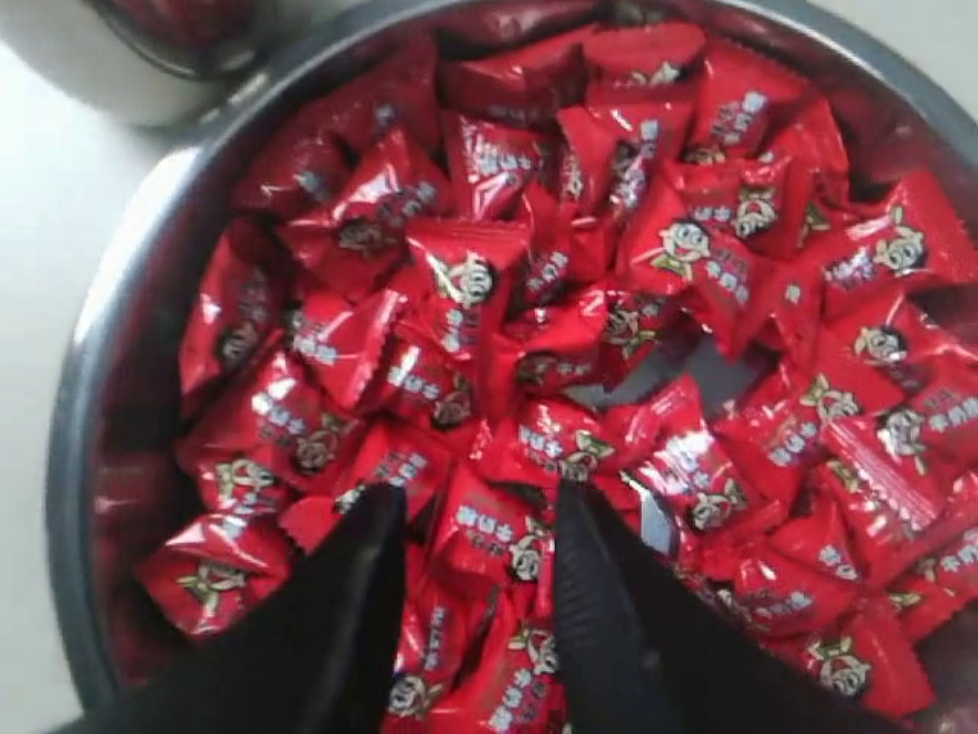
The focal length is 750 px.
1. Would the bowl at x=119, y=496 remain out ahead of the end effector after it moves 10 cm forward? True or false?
False.
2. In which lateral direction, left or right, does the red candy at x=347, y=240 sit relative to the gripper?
Left.
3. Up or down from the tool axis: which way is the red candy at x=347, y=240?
Up.
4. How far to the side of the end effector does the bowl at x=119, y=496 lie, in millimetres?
78 mm left.
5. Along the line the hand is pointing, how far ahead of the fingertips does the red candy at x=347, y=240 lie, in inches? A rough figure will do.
Roughly 3 in.
